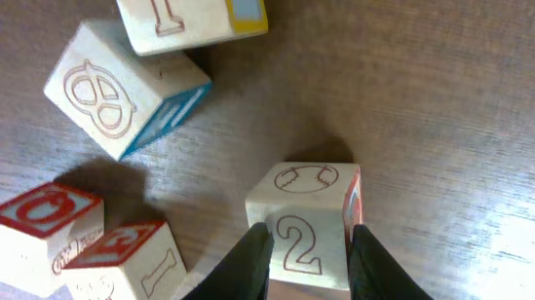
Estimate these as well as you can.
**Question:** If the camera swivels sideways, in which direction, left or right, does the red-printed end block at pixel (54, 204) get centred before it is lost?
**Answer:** left

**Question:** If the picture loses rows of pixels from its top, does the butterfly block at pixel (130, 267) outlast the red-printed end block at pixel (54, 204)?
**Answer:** yes

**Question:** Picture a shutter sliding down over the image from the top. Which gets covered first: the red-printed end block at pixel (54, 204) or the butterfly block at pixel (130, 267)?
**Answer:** the red-printed end block

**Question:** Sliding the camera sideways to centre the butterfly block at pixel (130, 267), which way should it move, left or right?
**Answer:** left

